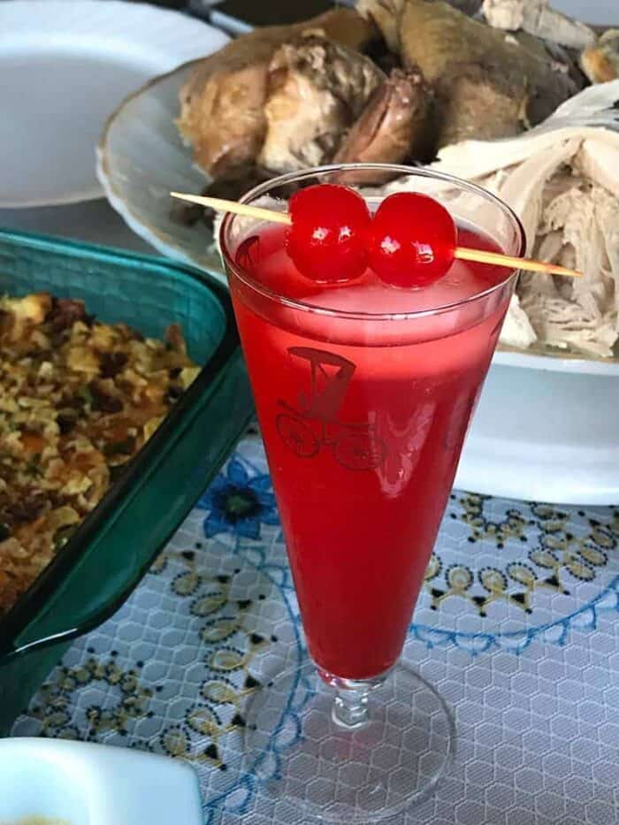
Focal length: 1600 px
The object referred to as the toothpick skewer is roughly 8 cm long.
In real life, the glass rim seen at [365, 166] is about 7 cm long.
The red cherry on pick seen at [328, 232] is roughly 2 cm across.
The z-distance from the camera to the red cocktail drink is 34 cm.
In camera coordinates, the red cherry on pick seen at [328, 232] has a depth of 33 cm.
